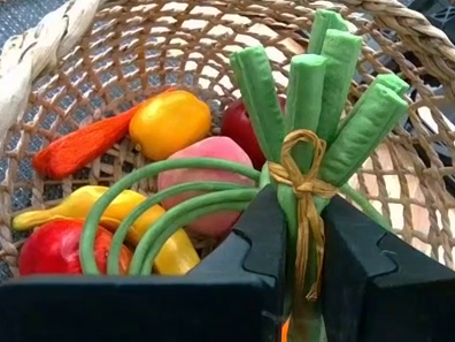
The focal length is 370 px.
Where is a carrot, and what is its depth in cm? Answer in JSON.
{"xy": [89, 146], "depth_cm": 27.3}
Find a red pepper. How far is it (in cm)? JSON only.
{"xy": [55, 250], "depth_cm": 20.5}
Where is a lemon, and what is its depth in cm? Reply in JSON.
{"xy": [170, 120], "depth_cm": 29.3}
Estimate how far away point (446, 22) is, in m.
0.452
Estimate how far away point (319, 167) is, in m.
0.091
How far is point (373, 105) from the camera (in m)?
0.089
